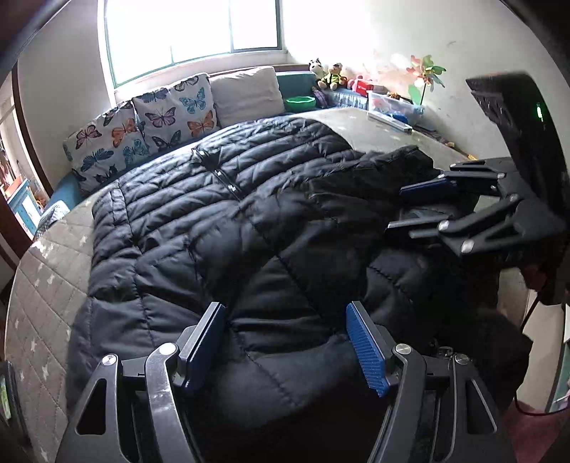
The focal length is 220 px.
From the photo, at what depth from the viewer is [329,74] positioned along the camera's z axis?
150.4cm

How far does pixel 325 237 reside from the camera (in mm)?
152

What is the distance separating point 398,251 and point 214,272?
0.13m

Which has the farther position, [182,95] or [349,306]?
[182,95]

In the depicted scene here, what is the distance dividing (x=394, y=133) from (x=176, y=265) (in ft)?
1.82

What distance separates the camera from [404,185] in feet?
0.62

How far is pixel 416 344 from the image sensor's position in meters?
0.11

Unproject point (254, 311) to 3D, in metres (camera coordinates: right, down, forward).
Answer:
(-0.018, 0.039, 0.122)

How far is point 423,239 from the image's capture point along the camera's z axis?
135 millimetres

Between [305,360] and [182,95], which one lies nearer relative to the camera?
[305,360]

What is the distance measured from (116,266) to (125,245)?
0.099 ft

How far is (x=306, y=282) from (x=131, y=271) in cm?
13.7

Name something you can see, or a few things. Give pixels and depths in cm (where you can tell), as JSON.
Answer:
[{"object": "bright window", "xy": [191, 31]}, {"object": "grey star-quilted mattress", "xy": [43, 284]}, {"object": "plain beige cushion", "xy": [246, 94], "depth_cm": 130.3}, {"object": "black quilted jacket", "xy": [221, 228], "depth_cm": 16.9}, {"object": "pinwheel", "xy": [425, 71]}, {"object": "green bowl", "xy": [301, 103], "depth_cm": 143.9}]

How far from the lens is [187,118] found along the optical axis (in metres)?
1.16

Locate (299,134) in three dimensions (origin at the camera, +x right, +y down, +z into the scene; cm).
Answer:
(2.2, -17.1, 31.0)

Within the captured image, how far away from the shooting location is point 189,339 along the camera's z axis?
0.08m

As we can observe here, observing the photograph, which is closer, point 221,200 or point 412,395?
point 412,395

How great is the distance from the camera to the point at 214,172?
0.26 meters
